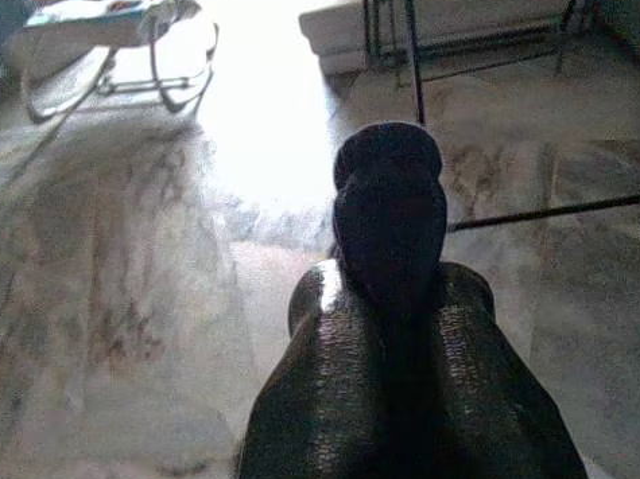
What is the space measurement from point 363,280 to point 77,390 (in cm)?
99.7

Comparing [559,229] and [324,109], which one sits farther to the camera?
[324,109]

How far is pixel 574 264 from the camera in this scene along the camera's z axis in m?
0.966

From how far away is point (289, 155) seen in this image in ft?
4.488

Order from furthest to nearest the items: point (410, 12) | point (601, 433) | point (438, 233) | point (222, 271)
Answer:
point (222, 271)
point (410, 12)
point (601, 433)
point (438, 233)

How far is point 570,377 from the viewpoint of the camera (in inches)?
32.04

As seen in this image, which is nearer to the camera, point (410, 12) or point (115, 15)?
point (410, 12)

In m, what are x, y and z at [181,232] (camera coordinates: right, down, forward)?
(-0.301, -0.015, 1.213)

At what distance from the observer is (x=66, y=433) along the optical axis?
35.15 inches

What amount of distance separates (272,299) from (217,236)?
0.783ft

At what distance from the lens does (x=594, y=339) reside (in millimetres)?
852

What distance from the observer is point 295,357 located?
0.225 ft

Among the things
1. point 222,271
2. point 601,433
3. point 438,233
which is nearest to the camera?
point 438,233

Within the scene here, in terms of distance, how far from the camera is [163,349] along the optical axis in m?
0.981

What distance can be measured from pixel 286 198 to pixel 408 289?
1.174 metres

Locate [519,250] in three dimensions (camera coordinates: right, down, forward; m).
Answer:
(0.376, 0.022, 1.013)

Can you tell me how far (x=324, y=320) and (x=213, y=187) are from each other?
127.9 centimetres

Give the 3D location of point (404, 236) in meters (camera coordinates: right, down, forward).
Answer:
(0.012, 0.000, 0.079)

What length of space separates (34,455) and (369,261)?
980 mm

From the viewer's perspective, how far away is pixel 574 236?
3.344 feet

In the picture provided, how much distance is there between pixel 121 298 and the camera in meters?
1.093

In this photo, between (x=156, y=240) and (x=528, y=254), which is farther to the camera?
(x=156, y=240)

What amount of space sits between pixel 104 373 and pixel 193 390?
6.90 inches
